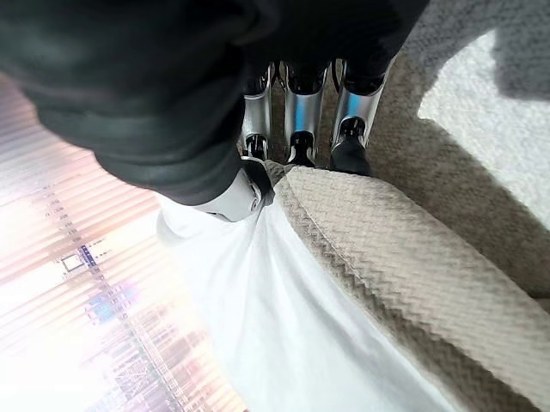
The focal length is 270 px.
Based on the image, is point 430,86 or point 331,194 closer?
point 331,194

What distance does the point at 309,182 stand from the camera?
0.339 feet

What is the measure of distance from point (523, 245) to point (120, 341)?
947mm

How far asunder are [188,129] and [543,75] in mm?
132

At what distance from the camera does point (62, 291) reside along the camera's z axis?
2.622ft

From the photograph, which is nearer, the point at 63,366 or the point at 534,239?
the point at 534,239

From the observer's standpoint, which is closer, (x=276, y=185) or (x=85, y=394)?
(x=276, y=185)

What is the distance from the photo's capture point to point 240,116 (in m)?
0.071

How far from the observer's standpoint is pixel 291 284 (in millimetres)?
119

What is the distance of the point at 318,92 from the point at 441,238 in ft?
0.252

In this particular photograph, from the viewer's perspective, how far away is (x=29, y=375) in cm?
72.1

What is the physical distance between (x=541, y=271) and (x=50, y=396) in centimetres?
103.0

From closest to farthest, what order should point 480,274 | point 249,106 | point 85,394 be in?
point 480,274
point 249,106
point 85,394

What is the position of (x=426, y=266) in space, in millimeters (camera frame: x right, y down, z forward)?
(54, 16, 90)

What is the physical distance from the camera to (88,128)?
5.1cm

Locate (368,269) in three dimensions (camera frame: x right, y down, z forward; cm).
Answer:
(3.3, 1.6, 8.5)

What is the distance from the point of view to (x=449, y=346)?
89 millimetres

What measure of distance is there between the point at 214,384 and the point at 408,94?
97.1 centimetres

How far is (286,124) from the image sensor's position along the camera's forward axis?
0.135 m

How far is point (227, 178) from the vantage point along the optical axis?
0.271 ft

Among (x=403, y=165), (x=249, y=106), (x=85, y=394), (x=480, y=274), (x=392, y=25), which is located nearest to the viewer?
(x=392, y=25)

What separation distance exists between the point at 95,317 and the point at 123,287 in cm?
10.8

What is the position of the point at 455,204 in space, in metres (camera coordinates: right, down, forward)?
(0.108, -0.008, 0.152)
